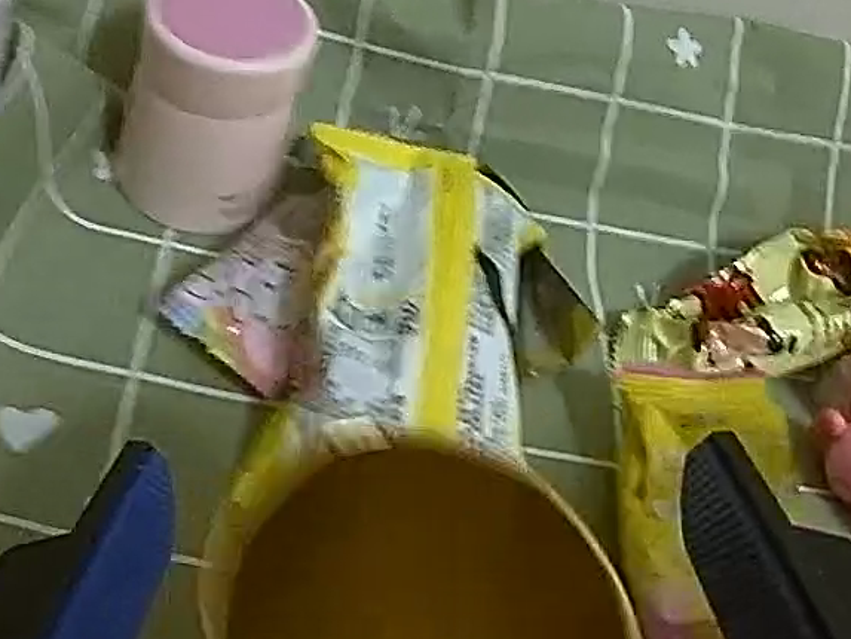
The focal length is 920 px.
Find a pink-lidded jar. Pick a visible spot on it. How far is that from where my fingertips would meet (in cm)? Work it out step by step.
Where the fingertips would meet: at (420, 473), depth: about 13.1 cm
Pink-lidded jar: at (229, 37), depth: about 23.8 cm
Forward = object depth - fingertip depth = 23.8 - 13.1 = 10.7 cm
Right of the fingertips: about -5.2 cm
Down from the fingertips: about -8.8 cm
Straight-line distance = sqrt(forward^2 + right^2 + down^2) = sqrt(10.7^2 + (-5.2)^2 + (-8.8)^2) = 14.8 cm
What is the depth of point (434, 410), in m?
0.224
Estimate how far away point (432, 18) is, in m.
0.311
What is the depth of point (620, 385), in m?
0.277
